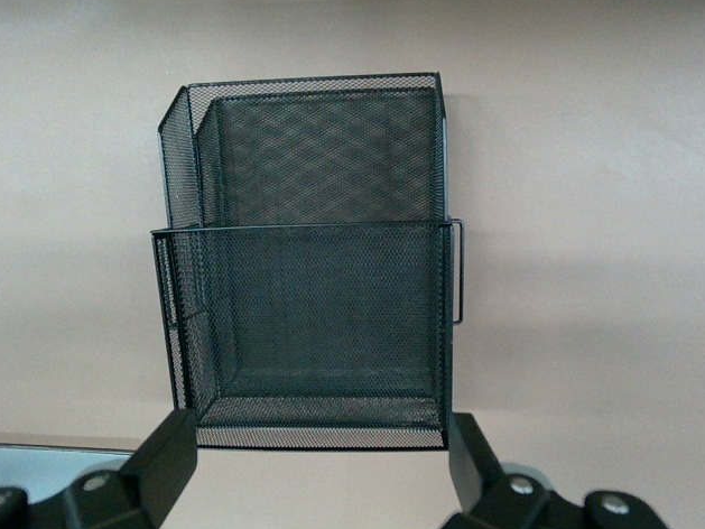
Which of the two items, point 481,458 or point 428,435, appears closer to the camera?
point 481,458

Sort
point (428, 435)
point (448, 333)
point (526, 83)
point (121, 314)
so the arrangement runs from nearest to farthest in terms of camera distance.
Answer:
point (448, 333), point (428, 435), point (526, 83), point (121, 314)

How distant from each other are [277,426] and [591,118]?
45.1 cm

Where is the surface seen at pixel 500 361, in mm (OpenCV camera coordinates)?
(175, 115, 511)

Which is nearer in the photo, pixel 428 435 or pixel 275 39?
pixel 428 435

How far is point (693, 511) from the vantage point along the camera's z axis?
0.524 metres

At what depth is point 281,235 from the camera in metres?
0.499

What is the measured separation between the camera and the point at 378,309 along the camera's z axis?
502 millimetres

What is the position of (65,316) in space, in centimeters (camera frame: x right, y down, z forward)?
(-36.1, 6.6, 54.4)

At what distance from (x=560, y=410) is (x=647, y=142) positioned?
31.8 centimetres

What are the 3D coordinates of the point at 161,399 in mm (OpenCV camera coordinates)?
(-243, 173, 552)

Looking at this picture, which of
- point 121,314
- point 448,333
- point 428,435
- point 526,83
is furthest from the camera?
point 121,314

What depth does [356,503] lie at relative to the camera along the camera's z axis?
0.556m

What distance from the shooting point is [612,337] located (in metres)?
0.496

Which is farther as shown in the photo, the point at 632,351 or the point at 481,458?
the point at 632,351

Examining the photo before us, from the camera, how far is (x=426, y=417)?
1.371 feet

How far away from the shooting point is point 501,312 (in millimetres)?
501

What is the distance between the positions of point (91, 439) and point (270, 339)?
0.291m

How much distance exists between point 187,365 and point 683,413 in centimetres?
56.0

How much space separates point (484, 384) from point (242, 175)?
0.376m

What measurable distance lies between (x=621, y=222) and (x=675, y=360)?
177mm

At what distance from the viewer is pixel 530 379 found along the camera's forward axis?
0.512 m

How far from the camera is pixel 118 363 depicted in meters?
0.549
